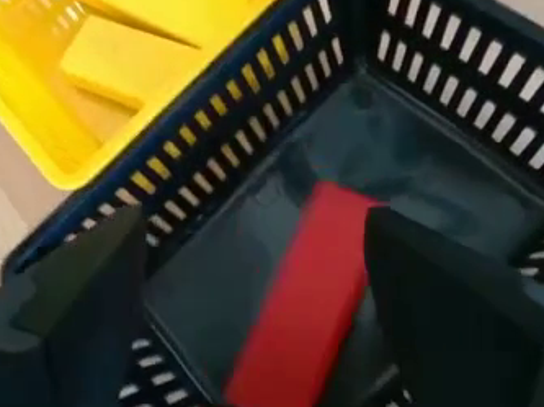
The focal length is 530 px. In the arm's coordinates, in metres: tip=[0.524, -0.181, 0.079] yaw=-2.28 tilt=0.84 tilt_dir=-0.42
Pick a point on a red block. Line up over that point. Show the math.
Red block: at (306, 286)
Going straight down, the gripper lands at: (300, 285)
Gap right in the image ~ 0.001 m
Gap up in the image ~ 0.000 m
Image right, in the arm's axes = (cos(yaw), sin(yaw)) = (cos(-2.28), sin(-2.28)) = (-0.651, -0.759)
Image up, in the arm's axes = (-sin(yaw), cos(yaw)) = (0.759, -0.651)
Move = gap right * image right + gap up * image up = 0.001 * (-0.651, -0.759) + 0.000 * (0.759, -0.651) = (-0.001, -0.001) m
New position = tip + move = (0.524, -0.181) + (-0.001, -0.001) = (0.523, -0.182) m
Distance to move = sqrt((-0.001)**2 + (-0.001)**2) = 0.001 m
Lined up to begin with (within 0.02 m)? 0.001 < 0.02, so yes
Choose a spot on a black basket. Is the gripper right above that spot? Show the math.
Black basket: at (502, 118)
Going straight down, the gripper lands at: (300, 285)
Gap right in the image ~ 0.068 m
Gap up in the image ~ 0.049 m
Image right, in the arm's axes = (cos(yaw), sin(yaw)) = (cos(-2.28), sin(-2.28)) = (-0.651, -0.759)
Image up, in the arm's axes = (-sin(yaw), cos(yaw)) = (0.759, -0.651)
Move = gap right * image right + gap up * image up = 0.068 * (-0.651, -0.759) + 0.049 * (0.759, -0.651) = (-0.007, -0.084) m
New position = tip + move = (0.524, -0.181) + (-0.007, -0.084) = (0.517, -0.265) m
Distance to move = sqrt((-0.007)**2 + (-0.084)**2) = 0.084 m
Lined up (within 0.02 m)? 0.084 >= 0.02, so no
